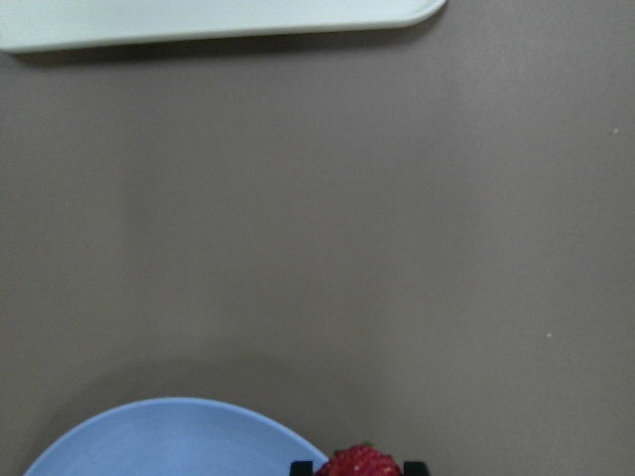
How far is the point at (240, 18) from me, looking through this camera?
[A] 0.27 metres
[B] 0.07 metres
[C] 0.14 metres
A
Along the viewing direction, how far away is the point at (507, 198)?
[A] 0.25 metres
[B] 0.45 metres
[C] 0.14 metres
A
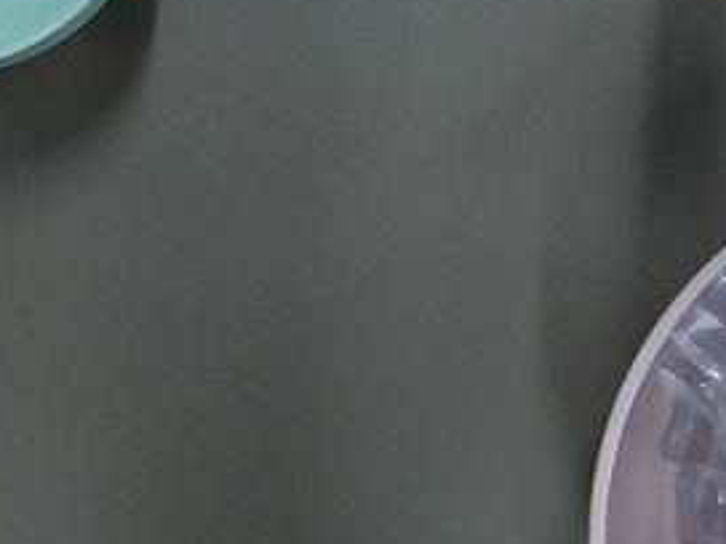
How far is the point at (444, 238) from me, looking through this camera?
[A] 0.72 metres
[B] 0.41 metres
B
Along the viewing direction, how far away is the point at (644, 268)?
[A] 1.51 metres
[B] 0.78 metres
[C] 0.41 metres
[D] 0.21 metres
C
